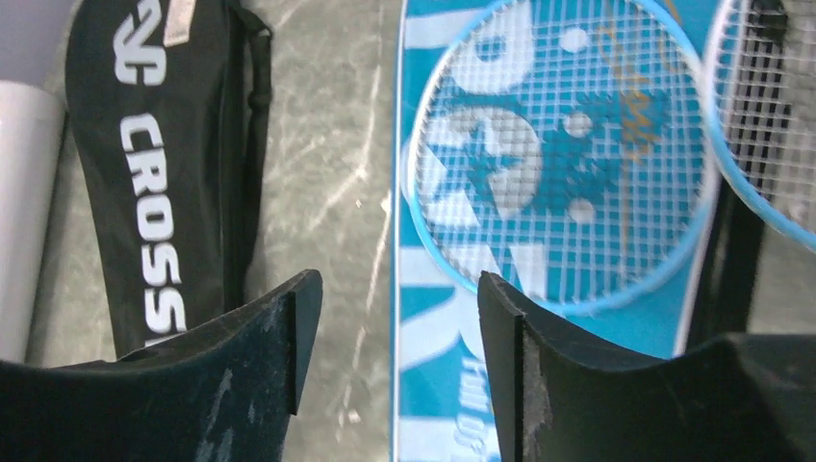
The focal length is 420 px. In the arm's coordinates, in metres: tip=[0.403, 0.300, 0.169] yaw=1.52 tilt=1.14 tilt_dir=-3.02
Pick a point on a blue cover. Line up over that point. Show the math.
Blue cover: pixel (443, 428)
Spot straight below the gripper: (480, 304)
Gap right in the picture ≈ -0.028 m
Gap up in the picture ≈ -0.081 m
Picture right, in the arm's axes = (cos(yaw), sin(yaw)) = (cos(1.52), sin(1.52)) = (0.051, 0.999)
Picture up, in the arm's axes = (-sin(yaw), cos(yaw)) = (-0.999, 0.051)
Move = gap right × picture right + gap up × picture up = -0.028 × (0.051, 0.999) + (-0.081) × (-0.999, 0.051) = (0.079, -0.032) m
New position = tip + move = (0.403, 0.300) + (0.079, -0.032) = (0.482, 0.268) m
Length of the move = √(0.079² + (-0.032)²) = 0.085 m
Lined up to begin with (within 0.02 m)? 0.085 ≥ 0.02, so no
